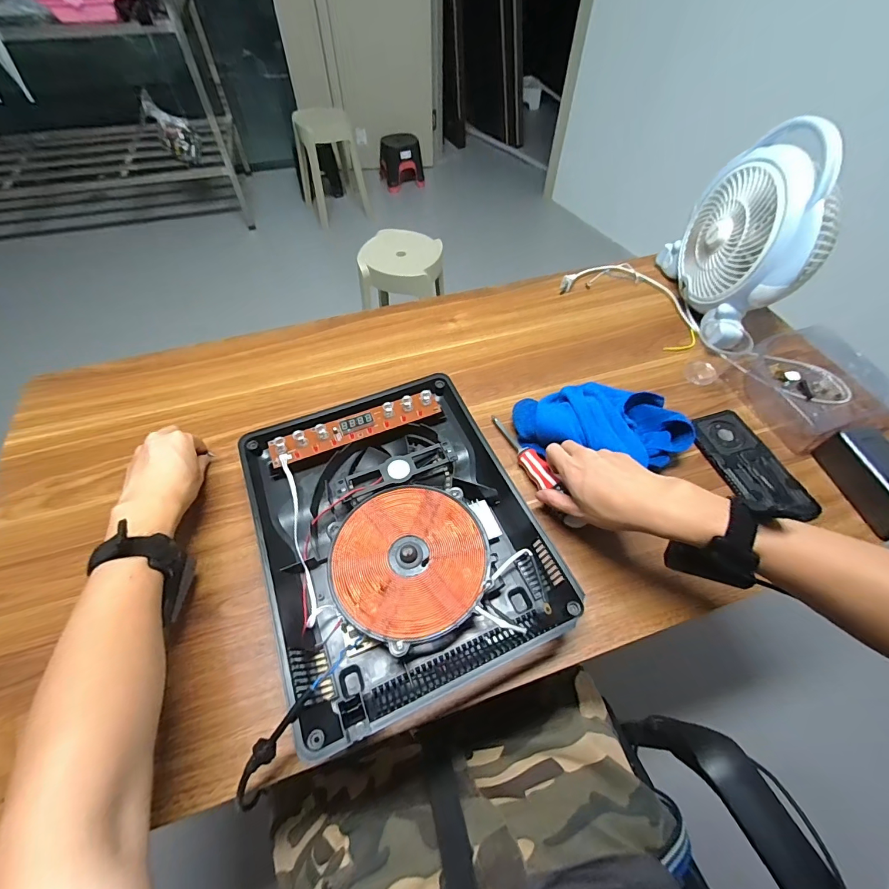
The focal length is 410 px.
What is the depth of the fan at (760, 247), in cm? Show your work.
Opposite edges: (843, 141), (684, 302)
Actual size across the line of sight ≈ 33.3 cm
Size in the image = √((843 − 684)² + (302 − 141)²) = 226 px
Distance from the camera = focal length × actual size / size in the image = 410 × 33.3 / 226 = 60.4 cm
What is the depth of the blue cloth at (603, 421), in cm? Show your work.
Opposite edges: (512, 413), (695, 435)
Actual size across the line of sight ≈ 24.2 cm
Size in the image = √((695 − 512)² + (435 − 413)²) = 184 px
Distance from the camera = focal length × actual size / size in the image = 410 × 24.2 / 184 = 53.9 cm
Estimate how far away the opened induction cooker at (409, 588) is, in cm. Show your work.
Opposite edges: (239, 779), (584, 610)
Actual size across the line of sight ≈ 41.7 cm
Size in the image = √((584 − 239)² + (779 − 610)²) = 384 px
Distance from the camera = focal length × actual size / size in the image = 410 × 41.7 / 384 = 44.5 cm
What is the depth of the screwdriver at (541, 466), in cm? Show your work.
Opposite edges: (497, 418), (581, 528)
Actual size across the line of sight ≈ 17.3 cm
Size in the image = √((581 − 497)² + (528 − 418)²) = 138 px
Distance from the camera = focal length × actual size / size in the image = 410 × 17.3 / 138 = 51.4 cm
